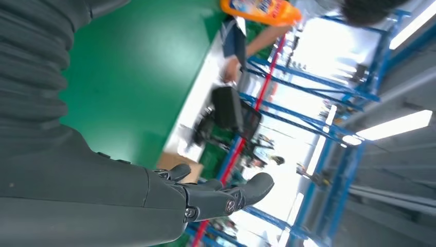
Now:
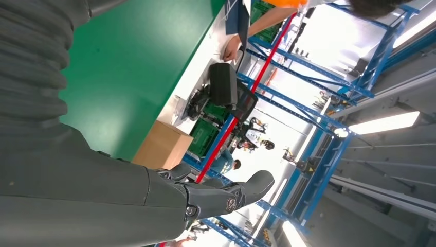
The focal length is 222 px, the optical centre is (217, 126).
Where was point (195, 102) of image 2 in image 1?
[200, 128]
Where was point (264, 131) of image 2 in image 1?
[272, 147]
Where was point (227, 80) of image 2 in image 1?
[230, 102]
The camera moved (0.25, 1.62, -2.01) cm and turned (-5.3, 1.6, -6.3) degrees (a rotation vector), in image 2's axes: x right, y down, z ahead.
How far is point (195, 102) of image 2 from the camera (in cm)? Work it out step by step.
In image 1: (200, 128)
Lens distortion: small
Without the rotation = (200, 128) rotated by (5.3, -1.6, 6.3) degrees = (195, 105)
Shift in y = 105 - 102 = 3 px, too small to triangulate
Depth by eye: about 106.0 cm
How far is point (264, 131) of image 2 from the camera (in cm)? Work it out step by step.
In image 1: (272, 147)
Lens distortion: small
Without the rotation = (272, 147) rotated by (5.3, -1.6, 6.3) degrees = (264, 132)
Shift in y = 132 - 131 = 1 px, too small to triangulate
Depth by eye: about 416.7 cm
